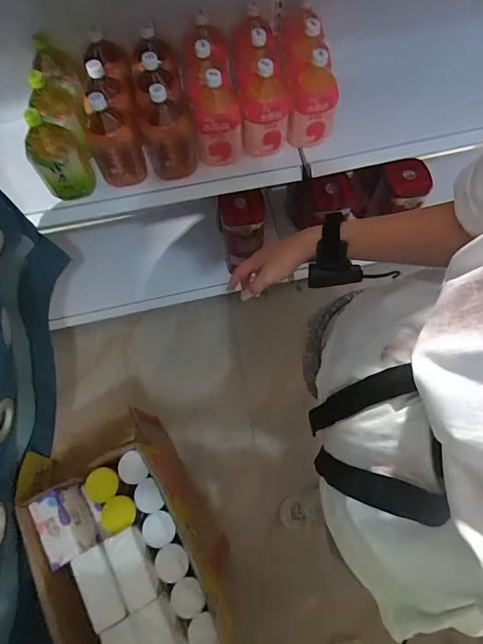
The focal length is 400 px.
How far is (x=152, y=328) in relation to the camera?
1.328 meters

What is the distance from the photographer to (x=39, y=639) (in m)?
0.741

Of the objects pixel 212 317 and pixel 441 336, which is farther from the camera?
pixel 212 317

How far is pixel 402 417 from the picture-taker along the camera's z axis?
1.131 ft

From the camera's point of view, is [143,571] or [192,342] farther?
[192,342]

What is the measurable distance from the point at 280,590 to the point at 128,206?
107.1 cm

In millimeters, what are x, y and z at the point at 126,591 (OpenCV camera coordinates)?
(-205, 479, 704)

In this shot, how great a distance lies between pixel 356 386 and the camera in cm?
41.5

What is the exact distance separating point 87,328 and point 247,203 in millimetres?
658

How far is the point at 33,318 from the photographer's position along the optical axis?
35.32 inches

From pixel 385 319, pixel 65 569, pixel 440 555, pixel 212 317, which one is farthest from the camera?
pixel 212 317

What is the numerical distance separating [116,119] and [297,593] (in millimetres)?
1239

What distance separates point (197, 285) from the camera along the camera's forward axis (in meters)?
1.299

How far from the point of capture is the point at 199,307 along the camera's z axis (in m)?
1.322

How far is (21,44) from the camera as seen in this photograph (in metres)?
0.808

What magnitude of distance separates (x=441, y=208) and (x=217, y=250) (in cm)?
92.7

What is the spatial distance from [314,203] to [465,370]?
0.980m

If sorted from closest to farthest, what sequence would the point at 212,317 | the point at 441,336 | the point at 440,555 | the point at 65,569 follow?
the point at 441,336, the point at 440,555, the point at 65,569, the point at 212,317

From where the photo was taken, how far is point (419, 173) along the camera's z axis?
109.8 cm

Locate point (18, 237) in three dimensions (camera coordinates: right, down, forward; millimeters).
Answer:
(-471, -179, 838)

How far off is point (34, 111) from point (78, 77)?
8.18 inches

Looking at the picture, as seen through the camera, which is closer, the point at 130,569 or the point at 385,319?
the point at 385,319

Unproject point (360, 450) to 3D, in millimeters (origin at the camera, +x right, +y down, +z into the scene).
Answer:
(118, 128, 392)
